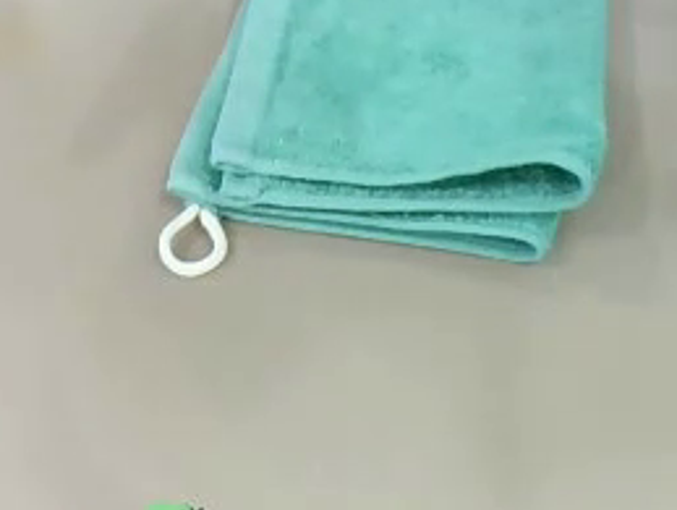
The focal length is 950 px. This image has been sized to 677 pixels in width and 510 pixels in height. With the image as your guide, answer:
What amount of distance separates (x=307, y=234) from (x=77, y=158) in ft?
0.392

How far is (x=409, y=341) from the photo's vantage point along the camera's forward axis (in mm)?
384

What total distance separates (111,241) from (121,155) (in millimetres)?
45

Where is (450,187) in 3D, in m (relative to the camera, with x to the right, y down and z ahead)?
(0.048, -0.029, 0.403)

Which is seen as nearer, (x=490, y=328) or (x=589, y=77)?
(x=490, y=328)

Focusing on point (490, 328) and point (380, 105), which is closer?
point (490, 328)

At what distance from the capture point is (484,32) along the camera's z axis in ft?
1.420

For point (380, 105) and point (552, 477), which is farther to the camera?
point (380, 105)

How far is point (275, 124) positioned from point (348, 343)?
104mm

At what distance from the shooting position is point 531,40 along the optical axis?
43.2cm

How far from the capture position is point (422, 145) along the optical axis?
0.408m

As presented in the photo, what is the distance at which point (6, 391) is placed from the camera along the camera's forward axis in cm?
38.5

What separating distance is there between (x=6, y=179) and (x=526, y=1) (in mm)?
263

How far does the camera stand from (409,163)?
15.90 inches

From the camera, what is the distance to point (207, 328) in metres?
0.392

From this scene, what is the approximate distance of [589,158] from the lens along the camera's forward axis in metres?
0.385

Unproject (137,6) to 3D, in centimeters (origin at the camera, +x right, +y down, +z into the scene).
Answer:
(-10.7, -12.9, 47.9)

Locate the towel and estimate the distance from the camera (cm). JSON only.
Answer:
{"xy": [398, 87], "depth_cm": 43.4}
